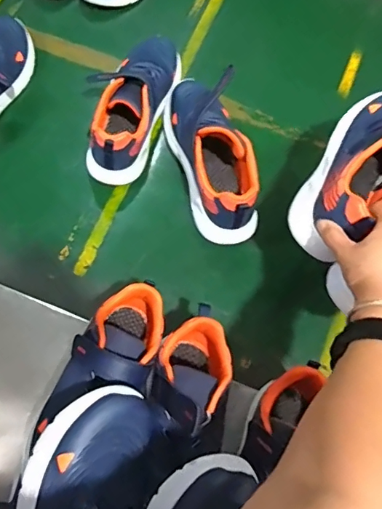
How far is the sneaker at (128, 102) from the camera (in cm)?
67.6
